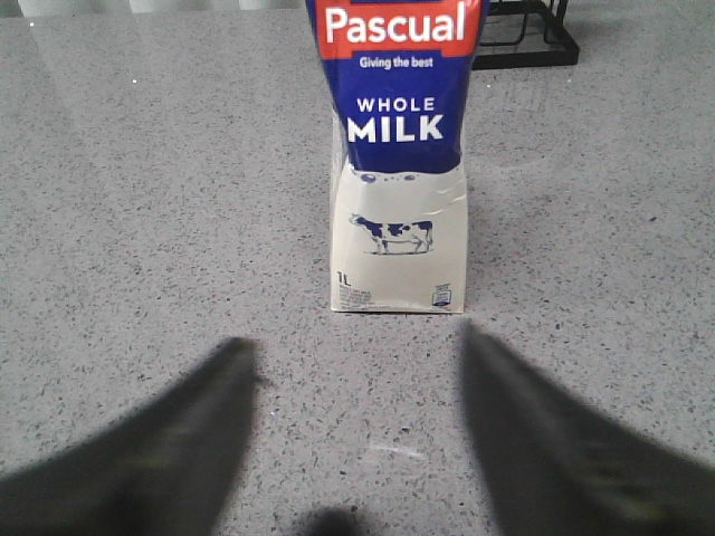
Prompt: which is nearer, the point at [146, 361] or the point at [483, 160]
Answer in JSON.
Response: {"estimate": "point at [146, 361]"}

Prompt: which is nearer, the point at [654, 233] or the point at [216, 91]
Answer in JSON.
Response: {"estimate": "point at [654, 233]"}

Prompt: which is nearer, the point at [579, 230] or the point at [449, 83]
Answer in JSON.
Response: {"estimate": "point at [449, 83]"}

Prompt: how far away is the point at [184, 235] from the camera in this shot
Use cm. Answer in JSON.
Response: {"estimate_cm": 36.6}

